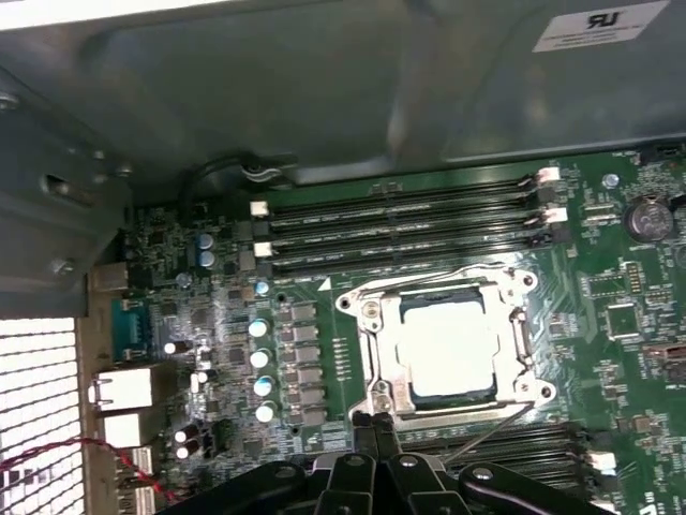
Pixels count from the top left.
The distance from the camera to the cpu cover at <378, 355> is 21 cm.
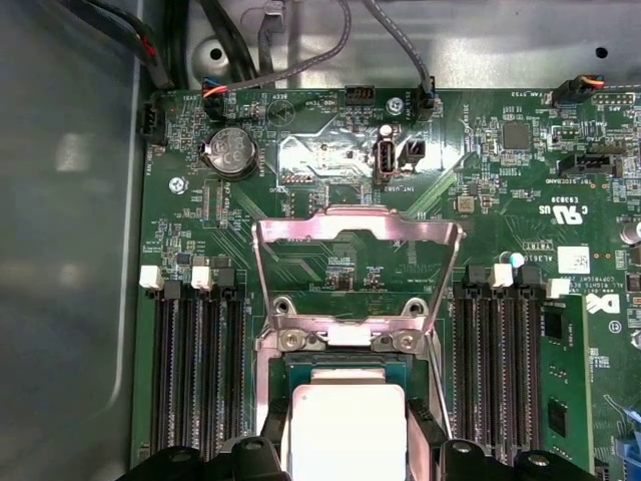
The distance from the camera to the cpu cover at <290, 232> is 12 cm.
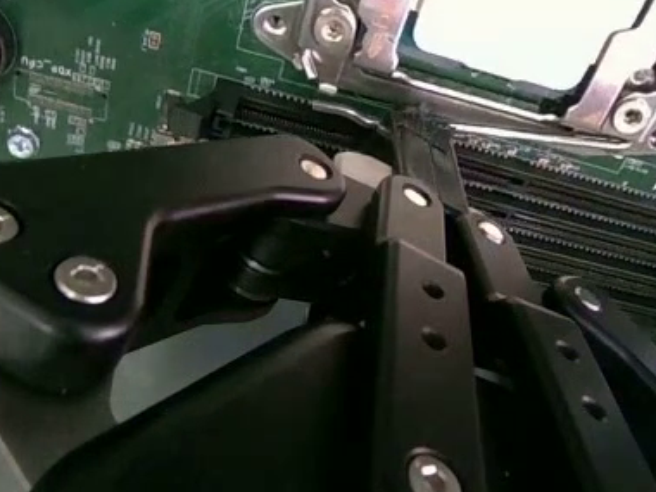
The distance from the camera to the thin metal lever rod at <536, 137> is 16 cm.
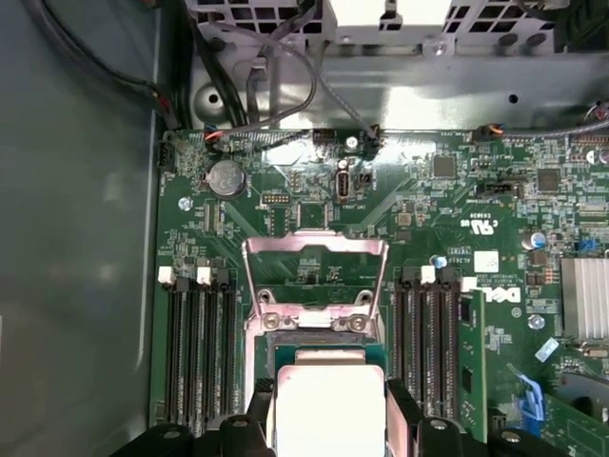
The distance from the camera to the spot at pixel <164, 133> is 22 cm.
